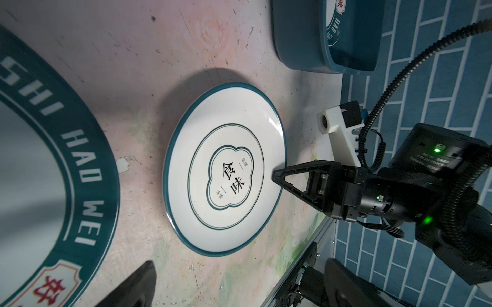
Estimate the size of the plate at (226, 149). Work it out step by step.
True size ~ 17.4 cm
Edge pixels: (208, 255), (239, 83)
Size in the image = sqrt((239 - 208)**2 + (255 - 83)**2) = 175 px
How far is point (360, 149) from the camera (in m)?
0.222
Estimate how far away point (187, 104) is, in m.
0.159
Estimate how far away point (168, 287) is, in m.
0.174
